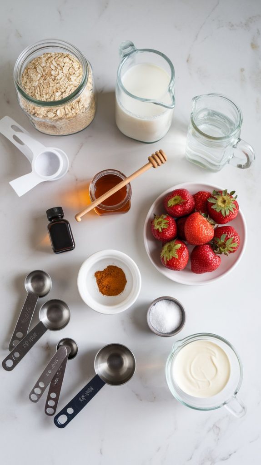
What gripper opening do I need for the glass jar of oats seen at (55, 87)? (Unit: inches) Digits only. 4.2
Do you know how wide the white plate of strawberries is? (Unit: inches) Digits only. 5.9
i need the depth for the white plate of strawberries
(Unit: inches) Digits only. 34.4
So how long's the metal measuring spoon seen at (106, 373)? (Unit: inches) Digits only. 5.8
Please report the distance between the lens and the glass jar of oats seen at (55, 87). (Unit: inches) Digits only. 33.6
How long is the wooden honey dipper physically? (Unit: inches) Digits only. 6.0
